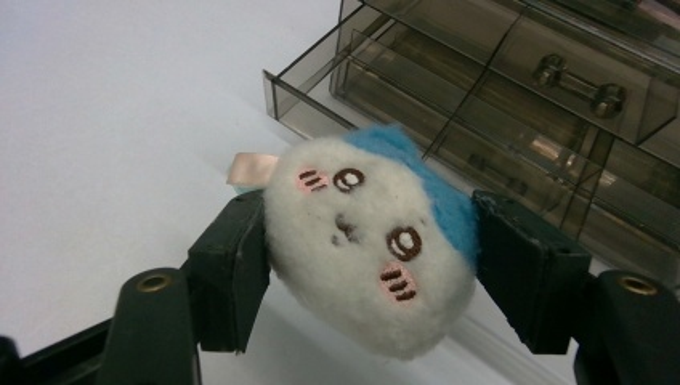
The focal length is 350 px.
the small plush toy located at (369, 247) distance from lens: 0.067 m
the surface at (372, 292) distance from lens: 0.065 m
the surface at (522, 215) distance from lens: 0.076 m
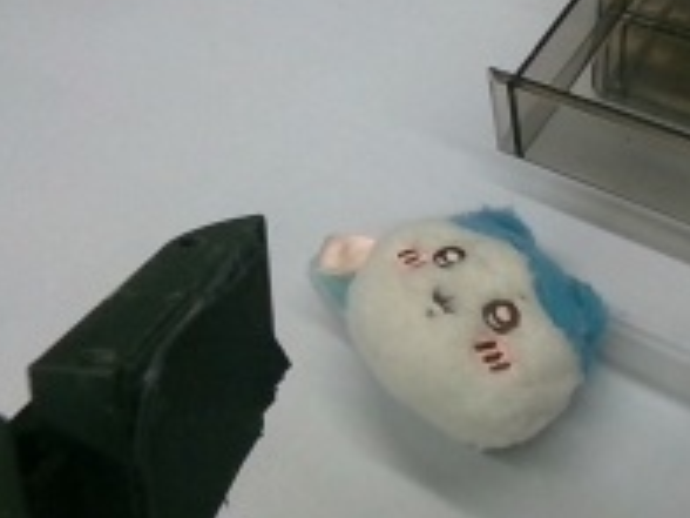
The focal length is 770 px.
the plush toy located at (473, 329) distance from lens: 0.170 m
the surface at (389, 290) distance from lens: 0.184 m
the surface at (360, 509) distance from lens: 0.188 m
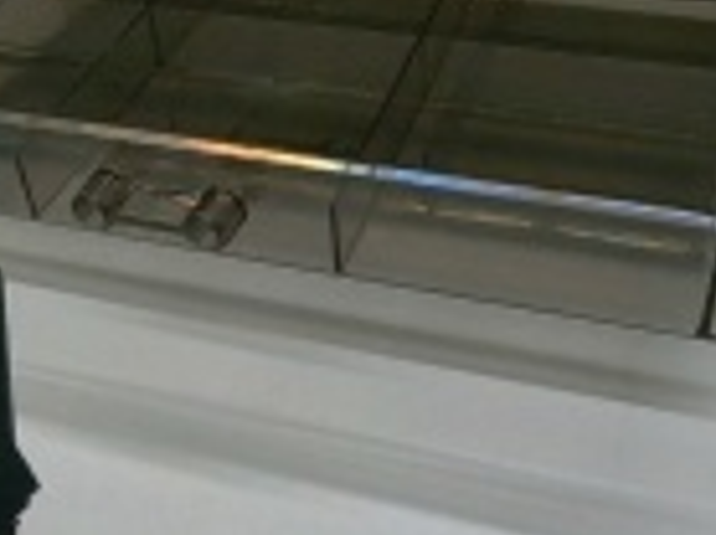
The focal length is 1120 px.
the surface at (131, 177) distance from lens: 0.227 m
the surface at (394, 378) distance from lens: 0.253 m
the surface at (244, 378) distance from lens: 0.255 m
